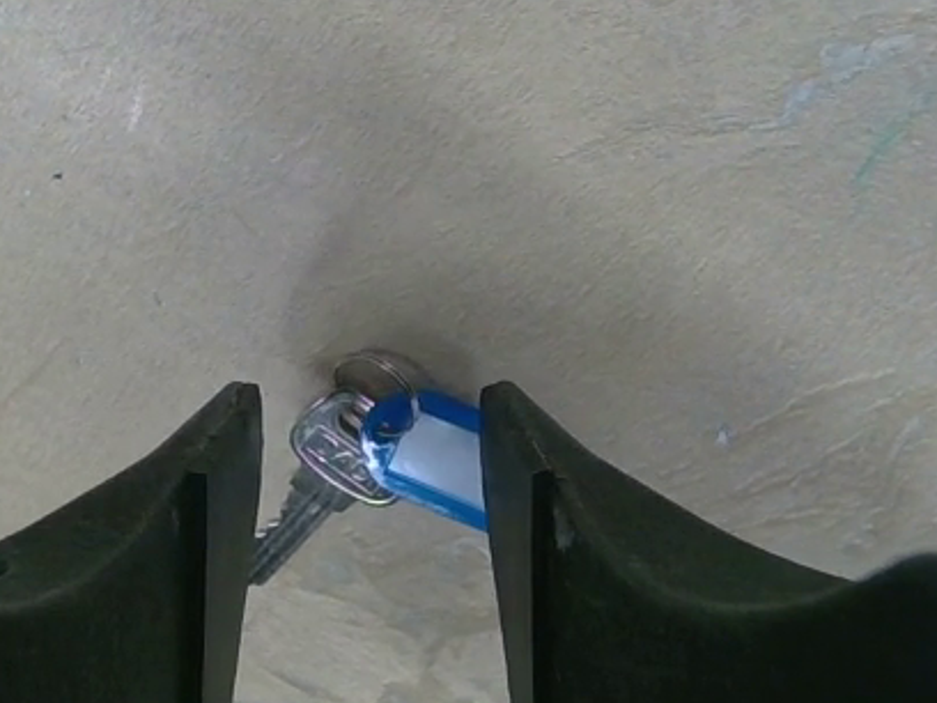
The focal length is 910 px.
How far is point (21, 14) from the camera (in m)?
0.152
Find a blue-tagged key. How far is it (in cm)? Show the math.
Pixel: (419, 435)
Edge pixels: (417, 391), (425, 506)
Span in the image = √((425 − 417)² + (506 − 391)²) = 115 px
Actual span ≈ 2.1 cm
Distance = focal length × actual span ÷ span in the image = 910 × 2.1 ÷ 115 = 16.6 cm
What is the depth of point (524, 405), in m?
0.129
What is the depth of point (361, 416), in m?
0.165
